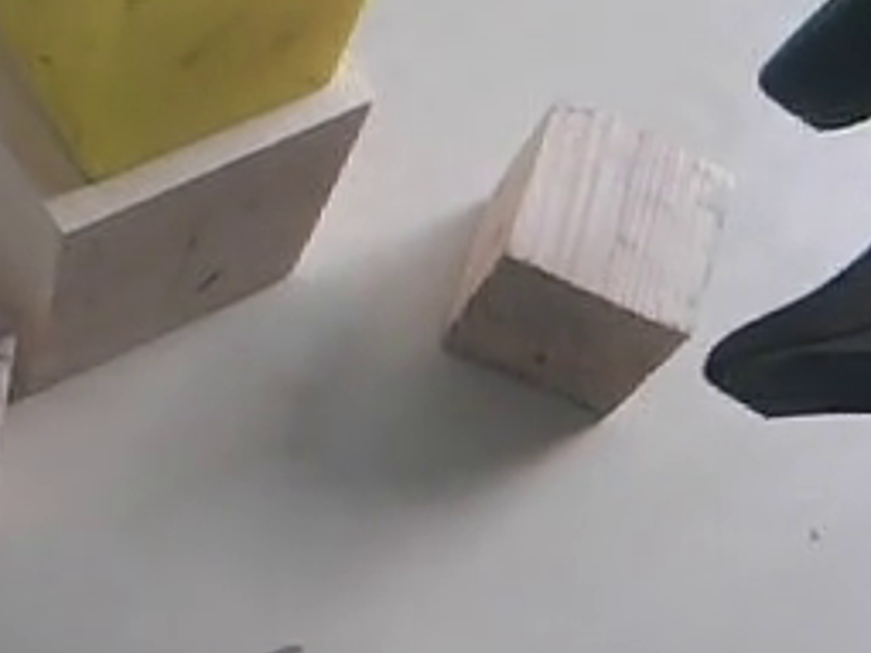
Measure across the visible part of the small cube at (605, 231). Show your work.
Actual span ~ 6.7 cm
Edge pixels: (540, 383), (648, 132)
Span in the image = sqrt((648 - 540)**2 + (383 - 132)**2) = 273 px
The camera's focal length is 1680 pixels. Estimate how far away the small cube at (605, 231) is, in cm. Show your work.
Distance = focal length * actual span / span in the image = 1680 * 6.7 / 273 = 41.2 cm
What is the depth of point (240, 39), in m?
0.32
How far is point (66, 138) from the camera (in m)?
0.33
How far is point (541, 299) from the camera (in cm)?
40.1
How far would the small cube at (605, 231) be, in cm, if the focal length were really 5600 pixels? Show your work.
Distance = focal length * actual span / span in the image = 5600 * 6.7 / 273 = 137.4 cm
